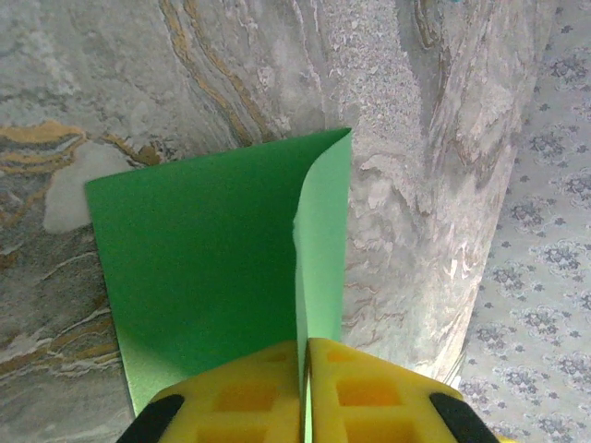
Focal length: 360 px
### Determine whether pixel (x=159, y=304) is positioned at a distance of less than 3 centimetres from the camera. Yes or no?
No

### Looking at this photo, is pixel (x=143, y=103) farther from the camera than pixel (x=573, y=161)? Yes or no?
No

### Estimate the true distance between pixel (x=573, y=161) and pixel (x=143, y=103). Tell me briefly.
roughly 66.6 centimetres

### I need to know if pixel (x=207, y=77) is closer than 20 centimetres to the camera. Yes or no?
Yes

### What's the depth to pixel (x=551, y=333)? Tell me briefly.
Approximately 59.4 centimetres.

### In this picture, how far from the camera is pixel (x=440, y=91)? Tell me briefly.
About 21.2 centimetres from the camera.

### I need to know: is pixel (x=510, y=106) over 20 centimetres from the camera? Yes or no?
Yes

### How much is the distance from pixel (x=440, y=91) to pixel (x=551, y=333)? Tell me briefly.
Around 57.1 centimetres, point to point.

